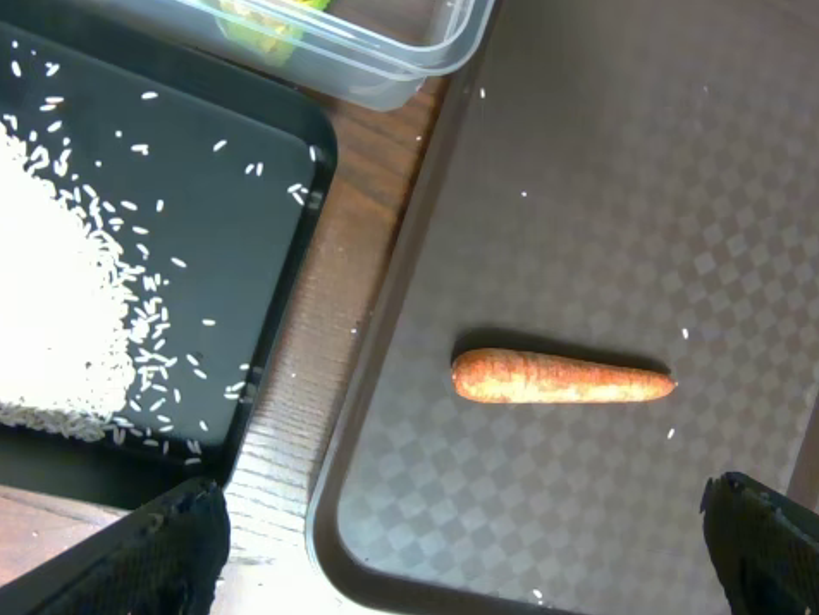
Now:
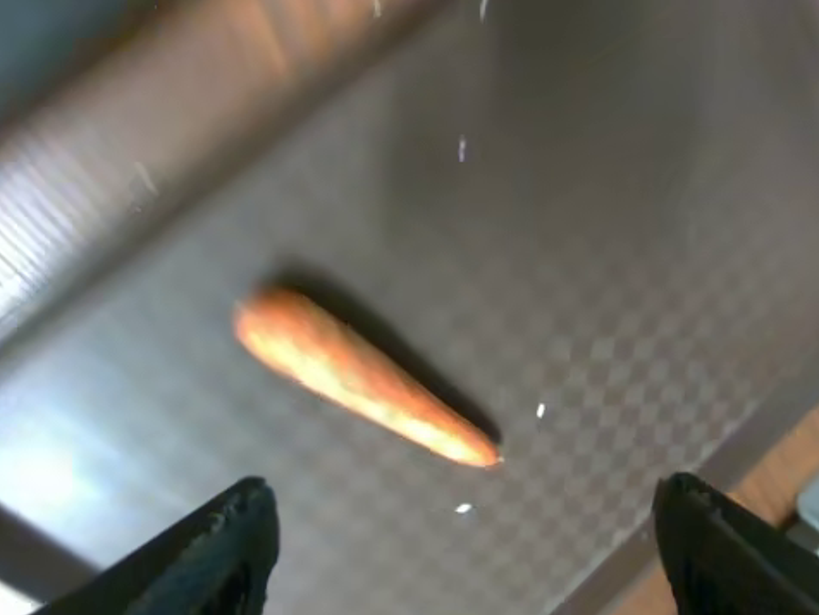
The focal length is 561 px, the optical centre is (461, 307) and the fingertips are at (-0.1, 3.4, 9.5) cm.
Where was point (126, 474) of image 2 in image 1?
[440, 519]
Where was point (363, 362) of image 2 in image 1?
[545, 367]
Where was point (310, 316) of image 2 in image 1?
[496, 356]
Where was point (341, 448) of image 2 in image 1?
[561, 433]
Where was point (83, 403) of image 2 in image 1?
[391, 486]
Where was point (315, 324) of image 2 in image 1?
[502, 360]
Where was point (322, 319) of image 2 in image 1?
[504, 354]
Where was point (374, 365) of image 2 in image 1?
[552, 366]
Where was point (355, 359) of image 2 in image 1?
[538, 368]
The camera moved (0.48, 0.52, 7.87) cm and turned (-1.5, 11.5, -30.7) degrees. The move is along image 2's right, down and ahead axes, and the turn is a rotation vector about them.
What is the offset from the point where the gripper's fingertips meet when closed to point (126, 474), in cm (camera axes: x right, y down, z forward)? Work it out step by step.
Match in image 1: (440, 519)
Lens distortion: small
With the camera's turn undone = (440, 519) rotated by (1.5, -11.5, 30.7) degrees = (224, 441)
Shift in x = 224 − 126 = 98 px
Pixels from centre = 224 − 461 = -237 px
Depth = (focal length × move right − pixels from centre × move ahead) / shift = (561 × 0.48 − (-237) × 7.87) / 98 = (269.28 − (-1865.19)) / 98 = 2134.47 / 98 = 21.8 cm
Right of the camera ≈ -13.2 cm
Down from the camera ≈ 6.6 cm
From the fingertips = (right, down, depth) − fingertips = (-13.2, 6.6, 21.8) − (-0.1, 3.4, 9.5) = (-13.1, 3.2, 12.3) cm
If I closed now, would that point be between the fingertips? no
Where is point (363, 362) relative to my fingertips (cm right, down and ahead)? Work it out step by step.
Match in image 1: (545, 367)
Lens distortion: small
With the camera's turn undone = (545, 367) rotated by (1.5, -11.5, 30.7) degrees = (399, 357)
Shift in x = 399 − 363 = 36 px
Pixels from centre = 399 − 461 = -62 px
Depth = (focal length × move right − pixels from centre × move ahead) / shift = (561 × 0.48 − (-62) × 7.87) / 36 = (269.28 − (-487.94)) / 36 = 757.22 / 36 = 21.0 cm
Right of the camera = (x − centre x) × depth / focal length = (363 − 461) × 21.0 / 561 = -3.7 cm
Down from the camera = (y − centre y) × depth / focal length = (362 − 307) × 21.0 / 561 = 2.1 cm
From the fingertips = (right, down, depth) − fingertips = (-3.7, 2.1, 21.0) − (-0.1, 3.4, 9.5) = (-3.6, -1.3, 11.5) cm
If I closed now, would that point be between the fingertips? no
